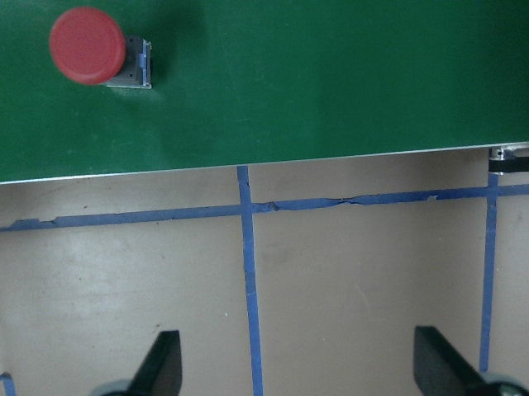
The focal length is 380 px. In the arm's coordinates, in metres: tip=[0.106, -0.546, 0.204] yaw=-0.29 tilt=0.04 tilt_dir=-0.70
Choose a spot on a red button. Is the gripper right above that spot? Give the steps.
Red button: pixel (87, 39)
Spot straight below the gripper: (271, 235)
Error right in the image ≈ -0.102 m
Error up in the image ≈ 0.140 m
Image right, in the arm's axes = (cos(yaw), sin(yaw)) = (cos(-0.29), sin(-0.29)) = (0.958, -0.286)
Image up, in the arm's axes = (-sin(yaw), cos(yaw)) = (0.286, 0.958)
Move = error right · image right + error up · image up = -0.102 · (0.958, -0.286) + 0.140 · (0.286, 0.958) = (-0.058, 0.163) m
New position = tip + move = (0.106, -0.546) + (-0.058, 0.163) = (0.048, -0.383) m
Length of the move = √((-0.058)² + 0.163²) = 0.173 m
Lined up (within 0.02 m)? 0.173 ≥ 0.02, so no
